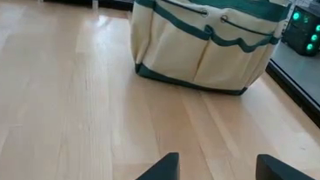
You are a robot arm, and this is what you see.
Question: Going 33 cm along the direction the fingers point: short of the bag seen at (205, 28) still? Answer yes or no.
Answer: no

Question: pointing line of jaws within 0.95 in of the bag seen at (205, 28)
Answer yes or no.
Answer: no

